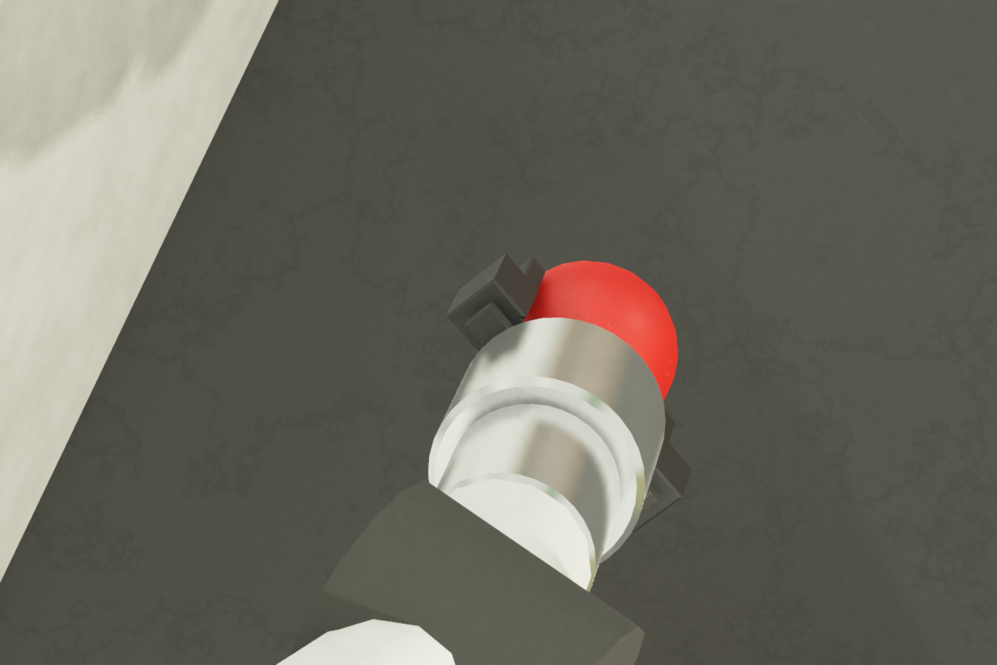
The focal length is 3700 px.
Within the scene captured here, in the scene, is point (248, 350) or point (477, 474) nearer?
point (477, 474)

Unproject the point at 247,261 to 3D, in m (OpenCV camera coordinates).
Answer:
(-0.117, -0.033, 1.721)

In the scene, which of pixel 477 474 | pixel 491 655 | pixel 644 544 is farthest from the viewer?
pixel 644 544

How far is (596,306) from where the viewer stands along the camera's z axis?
1.331 meters

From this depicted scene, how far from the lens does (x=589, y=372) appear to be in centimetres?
124.7

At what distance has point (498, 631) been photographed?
108.3cm

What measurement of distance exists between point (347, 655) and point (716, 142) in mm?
706

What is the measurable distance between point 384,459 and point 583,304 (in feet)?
1.200

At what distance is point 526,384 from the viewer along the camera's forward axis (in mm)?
1233

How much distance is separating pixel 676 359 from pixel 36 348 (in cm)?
35.1

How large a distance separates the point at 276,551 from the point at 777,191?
29.1cm

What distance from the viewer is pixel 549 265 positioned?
1717mm

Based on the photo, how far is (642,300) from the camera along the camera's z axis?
1.340 metres

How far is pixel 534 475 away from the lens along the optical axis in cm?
117.8

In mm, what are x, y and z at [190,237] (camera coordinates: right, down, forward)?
(-144, -44, 1726)

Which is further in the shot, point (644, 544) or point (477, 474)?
point (644, 544)

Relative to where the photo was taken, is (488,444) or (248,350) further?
(248,350)

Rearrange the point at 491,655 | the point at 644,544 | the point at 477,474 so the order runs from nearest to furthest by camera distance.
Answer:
the point at 491,655
the point at 477,474
the point at 644,544

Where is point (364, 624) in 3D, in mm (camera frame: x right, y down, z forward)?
(-39, 86, 1088)

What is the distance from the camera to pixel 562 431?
1.216m

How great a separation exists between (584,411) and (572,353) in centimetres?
3.2

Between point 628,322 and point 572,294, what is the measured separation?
2.2cm

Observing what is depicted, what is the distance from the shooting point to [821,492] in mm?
1672
